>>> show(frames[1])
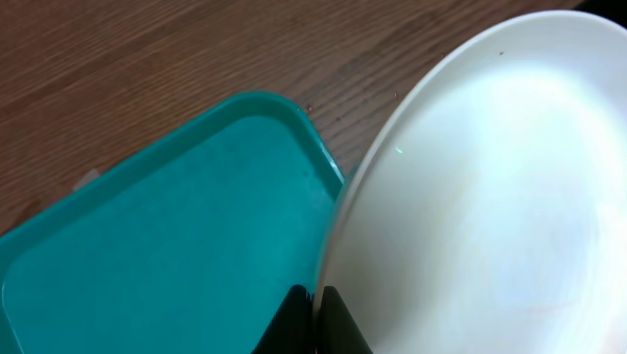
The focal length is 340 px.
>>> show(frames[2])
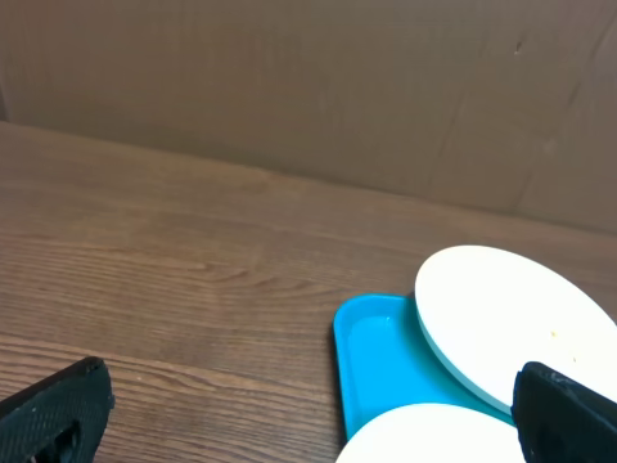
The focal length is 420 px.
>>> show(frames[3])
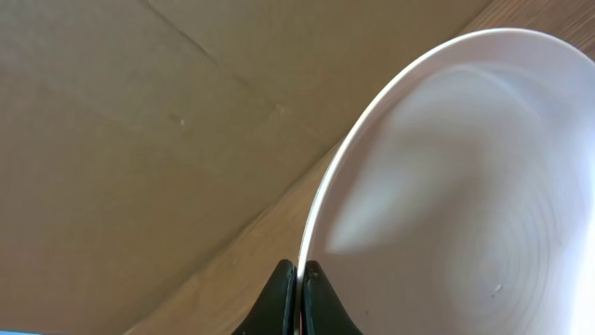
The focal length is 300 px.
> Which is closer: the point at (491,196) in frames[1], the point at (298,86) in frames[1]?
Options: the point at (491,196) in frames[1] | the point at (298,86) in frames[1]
the point at (491,196) in frames[1]
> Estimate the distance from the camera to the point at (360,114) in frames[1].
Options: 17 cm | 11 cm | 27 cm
27 cm
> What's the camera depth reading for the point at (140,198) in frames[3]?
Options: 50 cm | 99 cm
50 cm
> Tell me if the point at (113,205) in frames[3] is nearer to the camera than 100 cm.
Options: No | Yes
Yes
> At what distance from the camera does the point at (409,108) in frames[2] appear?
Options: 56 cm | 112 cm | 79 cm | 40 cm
56 cm
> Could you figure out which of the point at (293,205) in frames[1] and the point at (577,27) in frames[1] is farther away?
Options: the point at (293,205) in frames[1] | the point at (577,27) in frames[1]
the point at (293,205) in frames[1]
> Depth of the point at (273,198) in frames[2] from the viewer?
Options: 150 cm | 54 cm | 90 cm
54 cm
